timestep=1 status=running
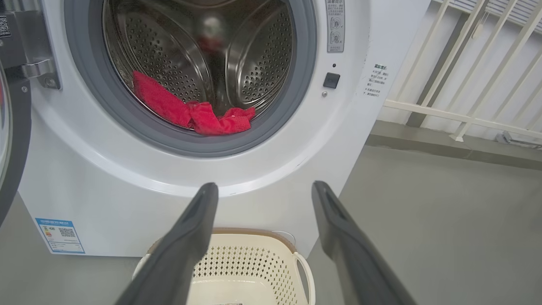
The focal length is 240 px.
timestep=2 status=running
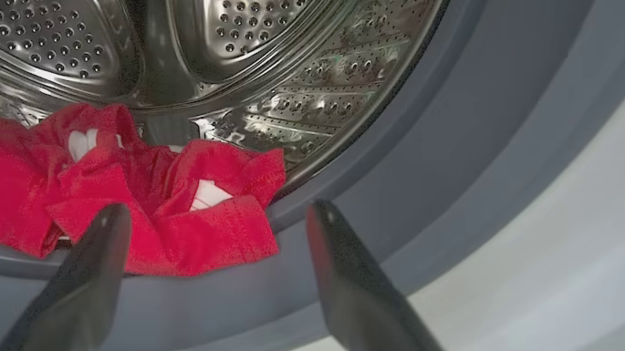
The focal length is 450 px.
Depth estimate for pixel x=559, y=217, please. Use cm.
~16.1 cm
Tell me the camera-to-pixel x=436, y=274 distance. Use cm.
~15.8 cm
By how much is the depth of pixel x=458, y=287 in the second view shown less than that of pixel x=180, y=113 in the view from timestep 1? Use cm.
25.0 cm
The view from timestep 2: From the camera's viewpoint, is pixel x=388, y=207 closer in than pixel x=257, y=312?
yep
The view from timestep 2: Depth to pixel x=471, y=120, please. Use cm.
~13.6 cm
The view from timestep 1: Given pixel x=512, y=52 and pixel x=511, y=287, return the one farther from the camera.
pixel x=512, y=52
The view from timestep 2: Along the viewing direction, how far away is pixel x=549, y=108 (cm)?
~11.7 cm
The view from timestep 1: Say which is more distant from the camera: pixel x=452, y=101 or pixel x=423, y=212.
pixel x=452, y=101
